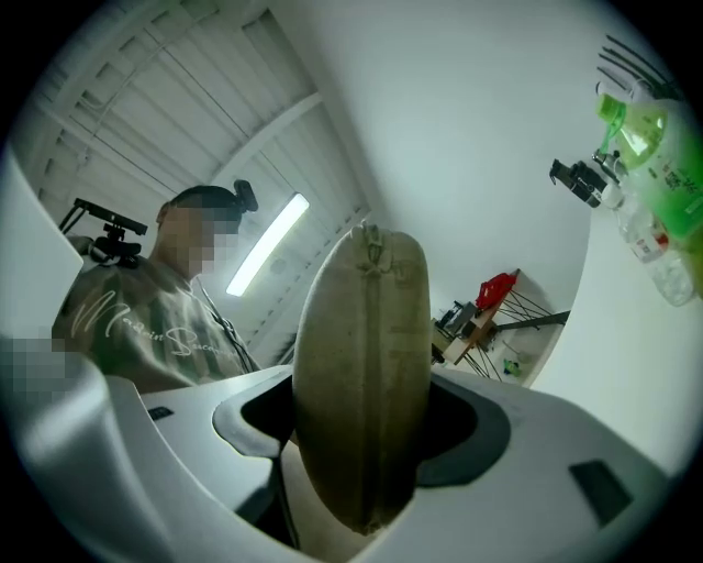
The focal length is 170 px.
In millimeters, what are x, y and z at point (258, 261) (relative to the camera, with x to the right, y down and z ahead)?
(-919, -225, 1445)

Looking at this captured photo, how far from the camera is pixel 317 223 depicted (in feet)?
7.13

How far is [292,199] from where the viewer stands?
131.4 cm

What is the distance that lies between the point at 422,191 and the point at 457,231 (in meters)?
0.51

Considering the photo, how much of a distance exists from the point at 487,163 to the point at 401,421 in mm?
1237

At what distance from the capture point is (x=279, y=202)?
5.274ft

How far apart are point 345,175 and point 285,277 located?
1.67 m

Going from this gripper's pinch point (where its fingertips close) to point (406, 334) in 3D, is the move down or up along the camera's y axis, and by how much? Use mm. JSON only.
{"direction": "up", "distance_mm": 28}

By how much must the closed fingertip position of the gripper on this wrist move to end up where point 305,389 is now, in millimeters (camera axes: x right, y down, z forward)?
(-17, -1, -34)

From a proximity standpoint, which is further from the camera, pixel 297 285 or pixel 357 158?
pixel 297 285

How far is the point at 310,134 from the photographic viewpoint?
130.2 cm

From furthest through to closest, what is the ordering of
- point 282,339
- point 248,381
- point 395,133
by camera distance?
point 282,339, point 395,133, point 248,381

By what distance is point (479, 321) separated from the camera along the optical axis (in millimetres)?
1305

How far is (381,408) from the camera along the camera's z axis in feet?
0.23

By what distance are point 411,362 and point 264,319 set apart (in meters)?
2.99

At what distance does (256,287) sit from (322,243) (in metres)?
1.15

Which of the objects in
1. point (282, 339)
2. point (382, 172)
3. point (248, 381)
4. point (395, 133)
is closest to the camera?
point (248, 381)

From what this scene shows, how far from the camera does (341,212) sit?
7.611 ft

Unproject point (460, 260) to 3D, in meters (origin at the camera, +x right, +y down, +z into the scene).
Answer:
(1.256, -0.293, 1.760)

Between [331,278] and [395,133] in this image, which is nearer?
[331,278]

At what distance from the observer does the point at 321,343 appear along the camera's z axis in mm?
77

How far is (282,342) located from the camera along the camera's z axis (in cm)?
331.2

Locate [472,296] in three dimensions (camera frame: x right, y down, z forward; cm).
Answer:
(180.4, 17.8, 221.9)

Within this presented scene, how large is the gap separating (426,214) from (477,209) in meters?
0.61

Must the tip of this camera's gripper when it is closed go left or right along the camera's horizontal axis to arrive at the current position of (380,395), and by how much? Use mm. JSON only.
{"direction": "right", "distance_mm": 19}

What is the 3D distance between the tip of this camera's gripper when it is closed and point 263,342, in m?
3.34

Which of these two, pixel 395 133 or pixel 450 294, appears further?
pixel 450 294
